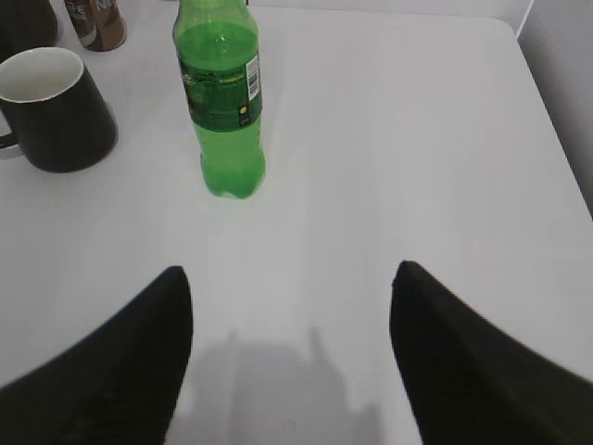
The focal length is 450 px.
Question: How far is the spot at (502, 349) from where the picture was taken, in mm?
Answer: 79mm.

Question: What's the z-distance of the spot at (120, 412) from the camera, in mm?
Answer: Its depth is about 75mm.

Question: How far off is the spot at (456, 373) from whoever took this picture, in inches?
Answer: I'd estimate 3.2in.

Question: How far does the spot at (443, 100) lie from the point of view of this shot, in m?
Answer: 0.503m, roughly.

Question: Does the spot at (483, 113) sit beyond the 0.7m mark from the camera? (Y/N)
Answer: N

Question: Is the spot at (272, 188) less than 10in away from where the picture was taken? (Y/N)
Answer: N

